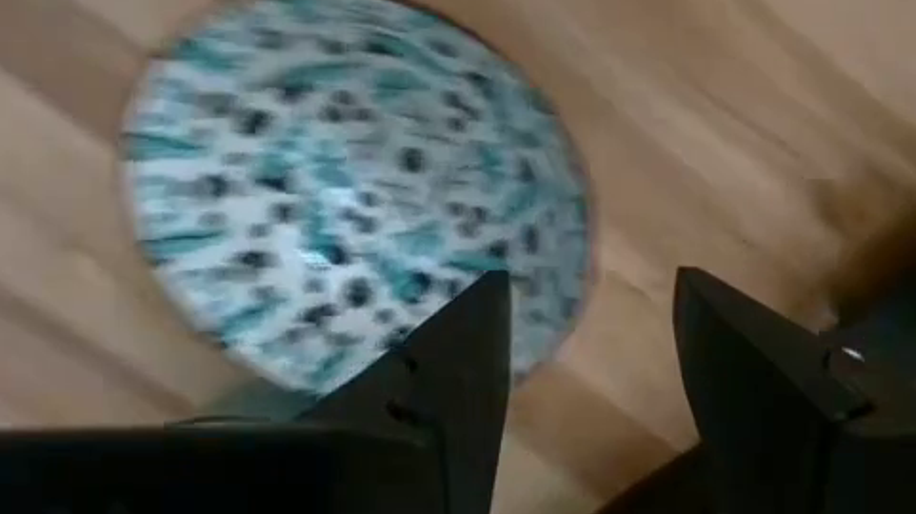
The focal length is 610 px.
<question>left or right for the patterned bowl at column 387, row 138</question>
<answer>left</answer>
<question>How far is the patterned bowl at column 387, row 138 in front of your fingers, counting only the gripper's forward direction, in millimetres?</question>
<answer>102mm</answer>
